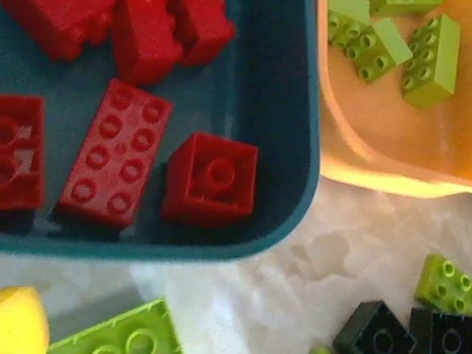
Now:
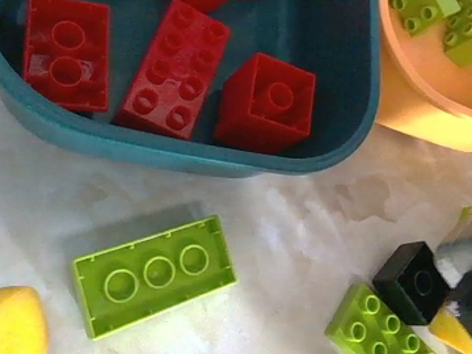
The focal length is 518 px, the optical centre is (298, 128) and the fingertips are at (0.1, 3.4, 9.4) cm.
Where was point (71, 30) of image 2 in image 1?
[3, 126]
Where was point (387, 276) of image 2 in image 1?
[346, 339]
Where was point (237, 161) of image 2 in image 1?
[179, 255]
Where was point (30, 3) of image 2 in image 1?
out of view
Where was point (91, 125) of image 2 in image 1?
[18, 238]
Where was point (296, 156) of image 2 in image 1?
[238, 241]
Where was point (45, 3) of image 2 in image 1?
out of view
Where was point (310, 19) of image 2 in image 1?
[255, 83]
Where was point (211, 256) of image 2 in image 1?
[159, 340]
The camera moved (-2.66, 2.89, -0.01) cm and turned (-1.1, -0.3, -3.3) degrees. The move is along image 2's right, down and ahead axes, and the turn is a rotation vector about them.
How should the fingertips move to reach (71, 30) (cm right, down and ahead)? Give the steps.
In image 1: (3, 126)
Lens distortion: small
Without the rotation = (3, 126) rotated by (1.1, 0.3, 3.3) degrees = (7, 99)
Parallax in y = 99 - 30 = 69 px
Pixels from centre = 99 - 128 = -29 px
Depth = (focal length × move down - pixels from centre × move ahead) / parallax = (518 × 2.89 - (-29) × (-0.01)) / 69 = (1497.02 - 0.29) / 69 = 1496.73 / 69 = 21.7 cm
Right of the camera = (x - centre x) × depth / focal length = (71 - 298) × 21.7 / 518 = -9.5 cm
Down from the camera = (y - centre y) × depth / focal length = (30 - 128) × 21.7 / 518 = -4.1 cm
From the fingertips = (right, down, depth) - fingertips = (-9.5, -4.1, 21.7) - (0.1, 3.4, 9.4) = (-9.6, -7.5, 12.3) cm
Would the fingertips close on that exact spot? no
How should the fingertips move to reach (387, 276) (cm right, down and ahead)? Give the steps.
In image 1: (346, 339)
Lens distortion: small
Without the rotation = (346, 339) rotated by (1.1, 0.3, 3.3) degrees = (337, 330)
Parallax in y = 330 - 276 = 54 px
Pixels from centre = 330 - 128 = 202 px
Depth = (focal length × move down - pixels from centre × move ahead) / parallax = (518 × 2.89 - 202 × (-0.01)) / 54 = (1497.02 - (-2.02)) / 54 = 1499.04 / 54 = 27.8 cm
Right of the camera = (x - centre x) × depth / focal length = (387 - 298) × 27.8 / 518 = 4.8 cm
Down from the camera = (y - centre y) × depth / focal length = (276 - 128) × 27.8 / 518 = 7.9 cm
From the fingertips = (right, down, depth) - fingertips = (4.8, 7.9, 27.8) - (0.1, 3.4, 9.4) = (4.7, 4.5, 18.4) cm
Would the fingertips close on that exact spot? no
